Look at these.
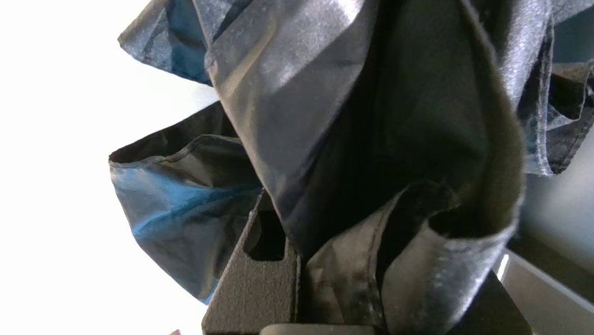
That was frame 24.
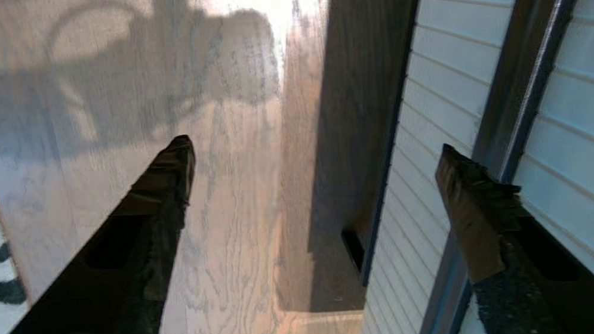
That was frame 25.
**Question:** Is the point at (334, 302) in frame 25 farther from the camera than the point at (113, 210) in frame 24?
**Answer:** yes

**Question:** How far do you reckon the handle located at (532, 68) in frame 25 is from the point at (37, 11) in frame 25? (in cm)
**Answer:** 42.6 centimetres

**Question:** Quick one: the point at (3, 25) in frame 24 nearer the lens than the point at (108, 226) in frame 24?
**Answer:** yes

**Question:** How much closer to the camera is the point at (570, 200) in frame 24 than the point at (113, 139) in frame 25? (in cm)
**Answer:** 6.7 centimetres

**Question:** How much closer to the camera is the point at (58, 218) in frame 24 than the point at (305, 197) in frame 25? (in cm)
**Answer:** 22.9 centimetres

